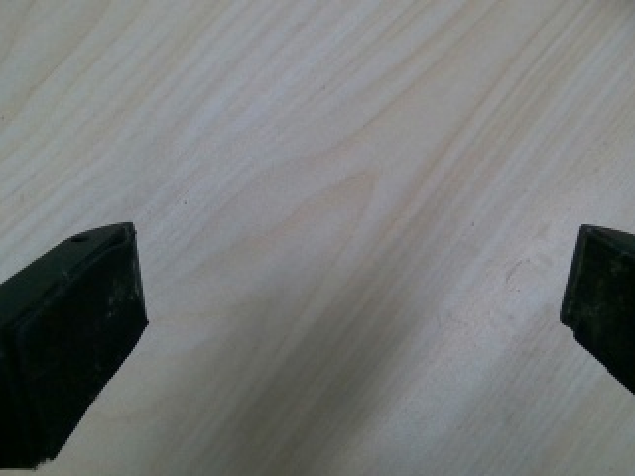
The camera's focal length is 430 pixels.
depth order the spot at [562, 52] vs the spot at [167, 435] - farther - the spot at [562, 52]
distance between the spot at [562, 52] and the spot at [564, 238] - 0.073 metres
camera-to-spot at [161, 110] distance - 0.149 metres
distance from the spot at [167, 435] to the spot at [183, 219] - 0.068 metres
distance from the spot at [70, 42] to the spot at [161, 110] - 0.041 metres
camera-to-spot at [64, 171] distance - 0.144 metres
